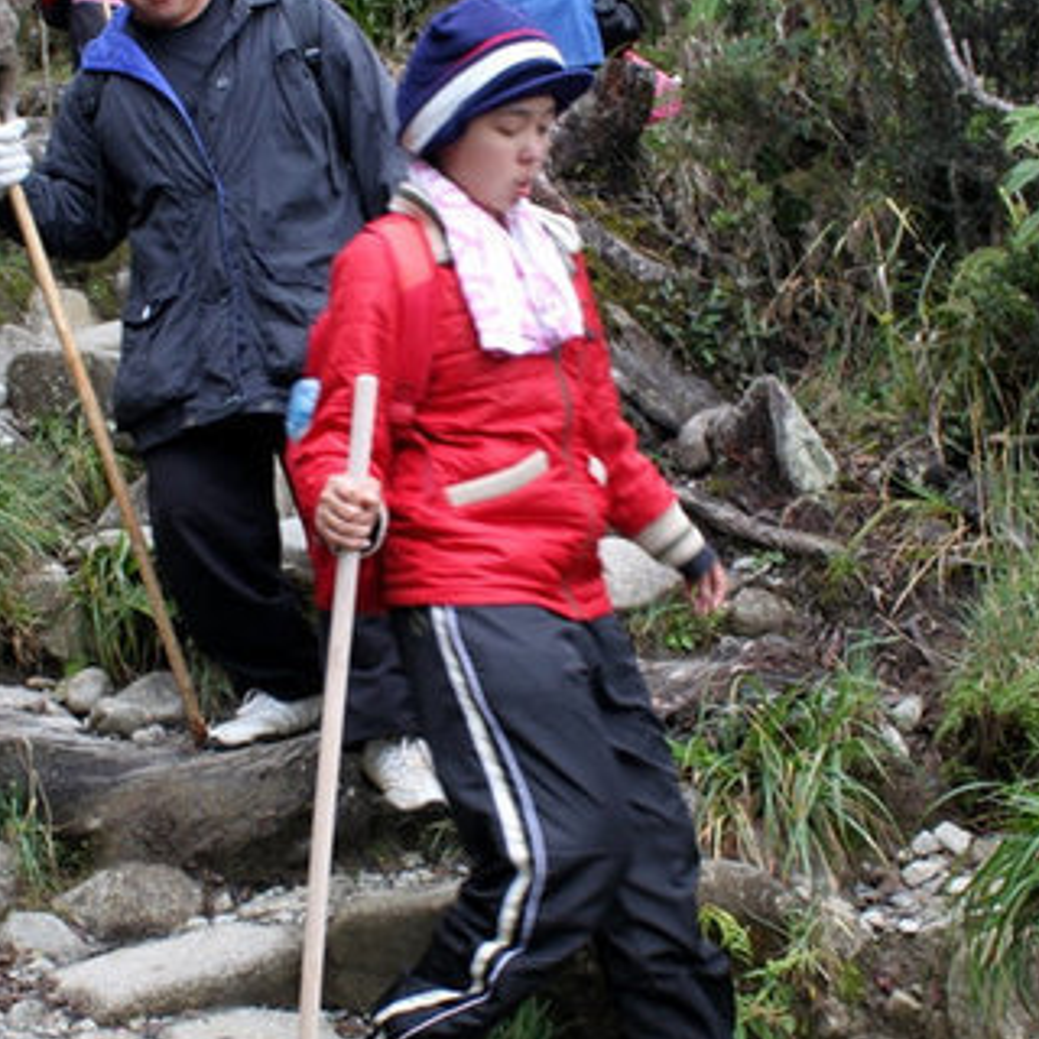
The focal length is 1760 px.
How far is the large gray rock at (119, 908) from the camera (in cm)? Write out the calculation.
Edges: (56, 914), (200, 885)
True size ≈ 35.3 cm
Size in pixels = √((200 − 56)² + (914 − 885)²) = 147 px
Distance from the camera = focal length × true size ÷ size in pixels = 1760 × 35.3 ÷ 147 = 422.6 cm
